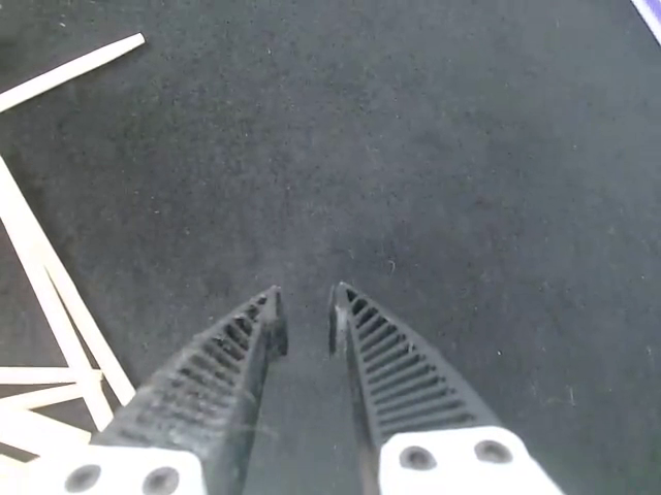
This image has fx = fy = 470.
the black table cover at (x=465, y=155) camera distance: 21.8 cm
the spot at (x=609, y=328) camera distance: 20.7 cm
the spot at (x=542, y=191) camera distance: 21.9 cm
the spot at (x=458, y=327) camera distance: 19.9 cm
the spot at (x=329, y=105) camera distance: 21.4 cm
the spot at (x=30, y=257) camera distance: 18.0 cm
